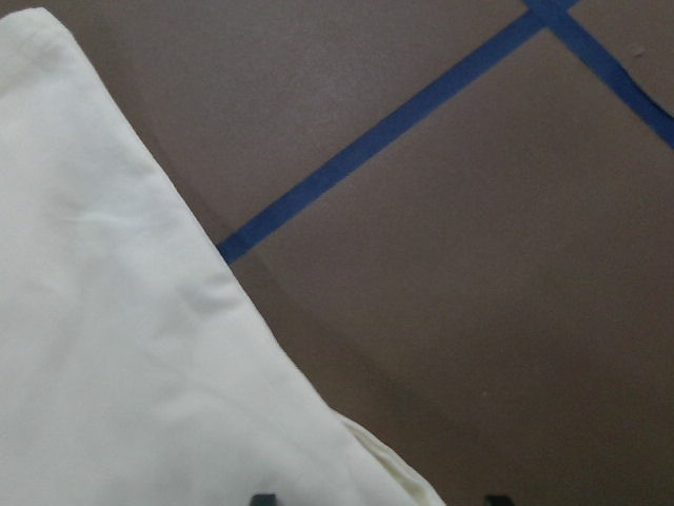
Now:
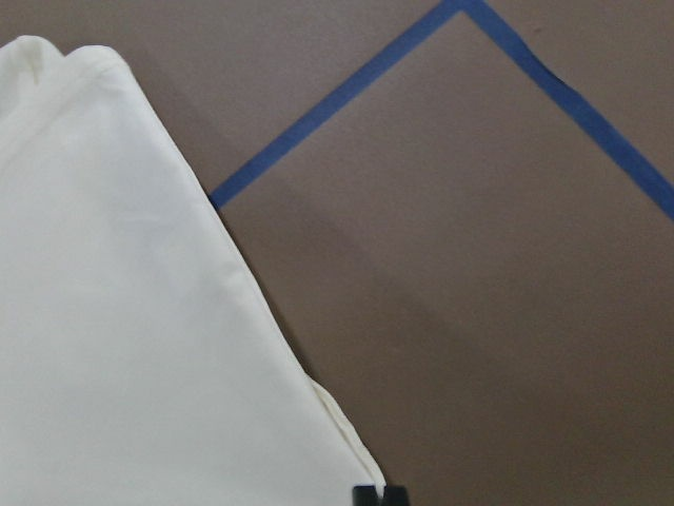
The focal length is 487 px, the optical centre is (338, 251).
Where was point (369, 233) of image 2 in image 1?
[432, 289]
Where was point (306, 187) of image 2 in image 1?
[354, 227]
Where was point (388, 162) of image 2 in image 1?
[456, 203]
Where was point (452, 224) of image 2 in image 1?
[538, 283]
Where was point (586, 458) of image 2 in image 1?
out of view
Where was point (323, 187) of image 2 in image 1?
[375, 229]
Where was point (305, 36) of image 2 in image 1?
[355, 47]
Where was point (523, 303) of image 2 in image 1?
[631, 388]
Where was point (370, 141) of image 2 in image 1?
[434, 176]
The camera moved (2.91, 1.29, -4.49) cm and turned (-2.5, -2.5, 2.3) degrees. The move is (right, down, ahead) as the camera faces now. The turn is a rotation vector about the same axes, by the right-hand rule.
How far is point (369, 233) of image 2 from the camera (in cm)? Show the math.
In image 1: (432, 289)
Lens distortion: small
Corrected for the turn = (432, 289) rotated by (2.5, 2.5, -2.3) degrees = (455, 264)
Disparity in x = 455 - 369 = 86 px
Pixels from centre = 455 - 338 = 117 px
Depth = (focal length * move right - pixels from centre * move ahead) / disparity = (487 * 2.91 - 117 * (-4.49)) / 86 = (1417.17 - (-525.33)) / 86 = 1942.5 / 86 = 22.6 cm
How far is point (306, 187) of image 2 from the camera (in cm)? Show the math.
In image 1: (354, 227)
Lens distortion: small
Corrected for the turn = (354, 227) rotated by (2.5, 2.5, -2.3) degrees = (374, 205)
Disparity in x = 374 - 306 = 68 px
Pixels from centre = 374 - 338 = 36 px
Depth = (focal length * move right - pixels from centre * move ahead) / disparity = (487 * 2.91 - 36 * (-4.49)) / 68 = (1417.17 - (-161.64)) / 68 = 1578.81 / 68 = 23.2 cm
